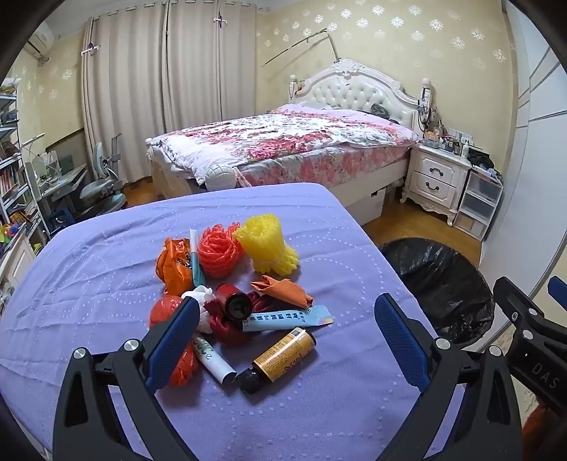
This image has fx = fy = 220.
> Tell me how far into the scene point (366, 184) sits, measured from the camera. Tell me briefly.
4.0 feet from the camera.
> Say the depth of point (279, 89). Tell me briefly.
Close to 8.9 feet.
> Quick one: depth of point (403, 72)? Answer in a sentence.
The depth is 4.7 feet.
